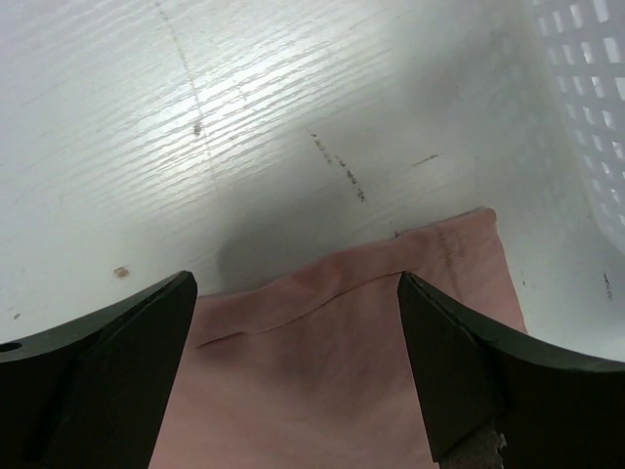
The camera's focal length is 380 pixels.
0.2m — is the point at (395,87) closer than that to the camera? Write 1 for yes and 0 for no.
1
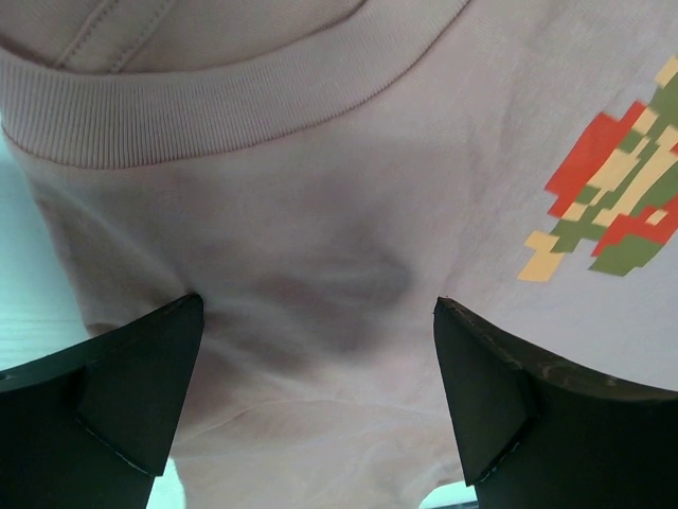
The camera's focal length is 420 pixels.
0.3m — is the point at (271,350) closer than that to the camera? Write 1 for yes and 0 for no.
1
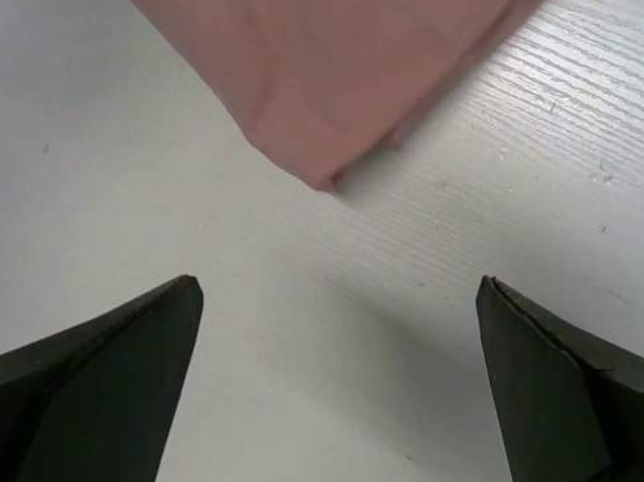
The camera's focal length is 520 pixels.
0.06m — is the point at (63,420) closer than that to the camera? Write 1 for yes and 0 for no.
0
